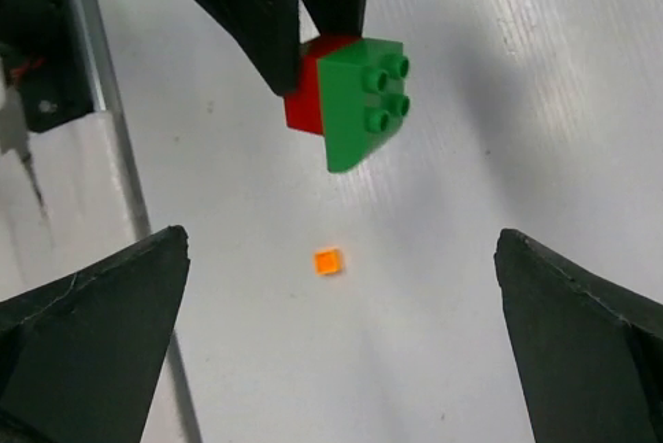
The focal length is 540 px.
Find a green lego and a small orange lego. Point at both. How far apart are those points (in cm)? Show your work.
Green lego: at (365, 103), depth: about 19.4 cm
Small orange lego: at (328, 261), depth: about 39.4 cm
Offset in the image plane: about 9.3 cm
Depth offset = 39.4 - 19.4 = 20.0 cm
Distance = sqrt(offset in the image plane^2 + depth offset^2) = sqrt(9.3^2 + 20.0^2) = 22.1 cm
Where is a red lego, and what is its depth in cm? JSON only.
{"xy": [303, 103], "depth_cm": 20.8}
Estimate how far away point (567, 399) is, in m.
0.097
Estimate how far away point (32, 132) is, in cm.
48.5
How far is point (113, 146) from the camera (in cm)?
46.2
